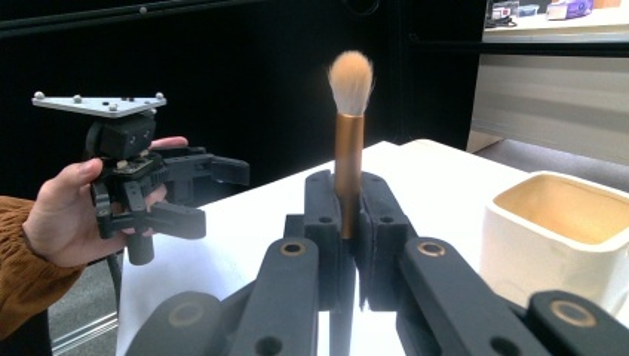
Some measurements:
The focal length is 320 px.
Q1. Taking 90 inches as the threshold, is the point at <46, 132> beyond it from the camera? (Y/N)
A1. N

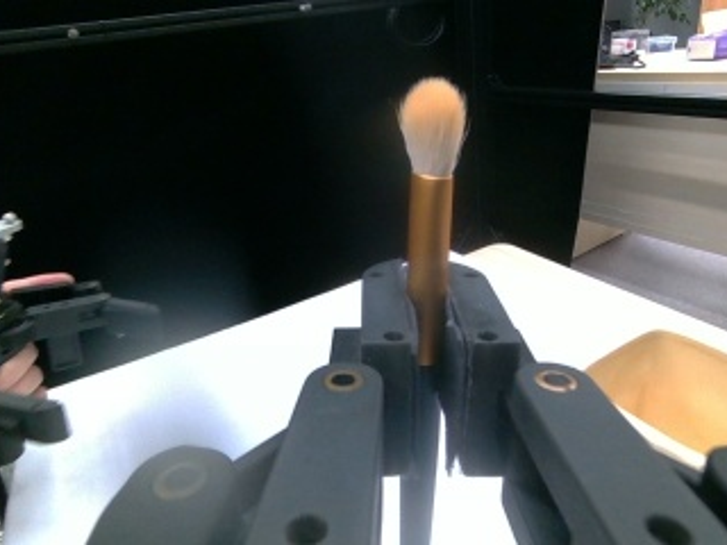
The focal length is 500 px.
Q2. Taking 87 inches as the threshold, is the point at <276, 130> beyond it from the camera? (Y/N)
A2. N

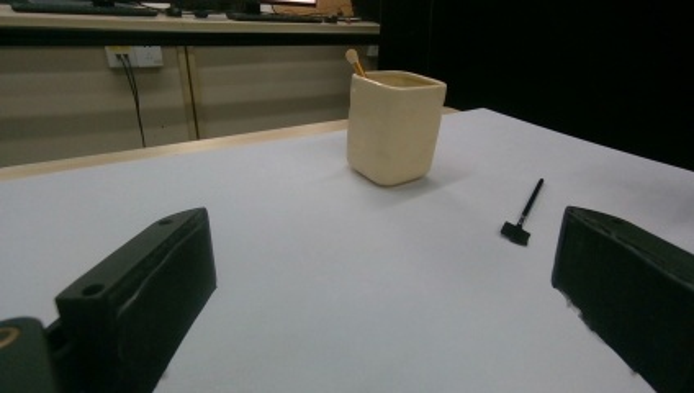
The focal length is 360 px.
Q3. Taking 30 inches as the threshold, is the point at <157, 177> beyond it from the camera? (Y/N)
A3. N

